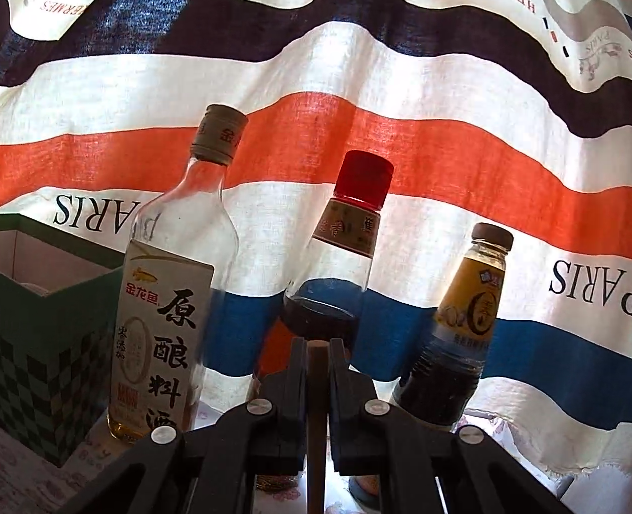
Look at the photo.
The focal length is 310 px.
distance to the spot at pixel (213, 397) minus distance to the spot at pixel (227, 171)	2.9 centimeters
the spot at pixel (144, 130) distance from the spot at pixel (82, 78)	7.5 centimeters
the spot at pixel (296, 22) observed depth	21.2 centimeters
the spot at pixel (564, 233) z distance from camera	23.2 centimeters
